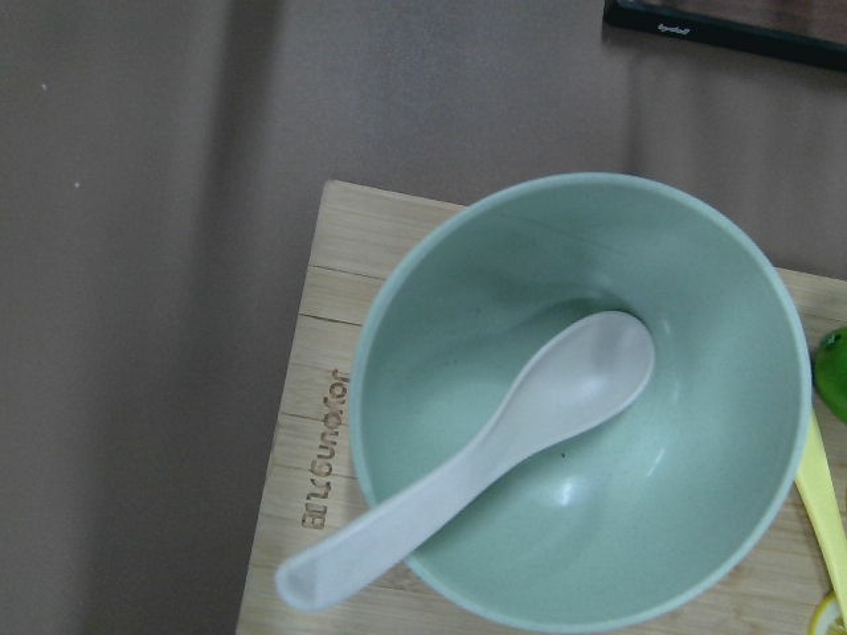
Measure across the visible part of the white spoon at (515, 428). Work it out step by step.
Real size ~ 14.7 cm
Endpoints: (285, 601), (647, 330)
Size in the image = sqrt((647 - 285)**2 + (601 - 330)**2) = 452 px
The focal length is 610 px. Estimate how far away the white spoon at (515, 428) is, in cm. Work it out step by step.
Depth = focal length * real size / size in the image = 610 * 14.7 / 452 = 19.8 cm
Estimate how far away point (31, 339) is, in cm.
27.9
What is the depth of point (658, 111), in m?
0.306
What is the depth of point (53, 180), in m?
0.284
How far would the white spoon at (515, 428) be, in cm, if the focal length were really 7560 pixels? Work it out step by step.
Depth = focal length * real size / size in the image = 7560 * 14.7 / 452 = 245.9 cm
